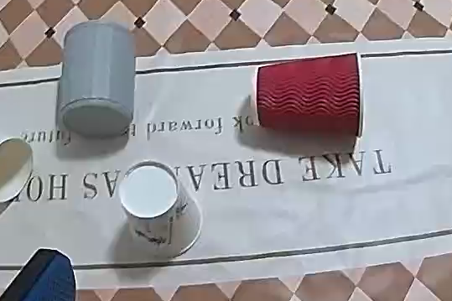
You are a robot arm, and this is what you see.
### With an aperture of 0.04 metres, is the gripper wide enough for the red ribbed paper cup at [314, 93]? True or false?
false

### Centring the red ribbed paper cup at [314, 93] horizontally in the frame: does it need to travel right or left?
left

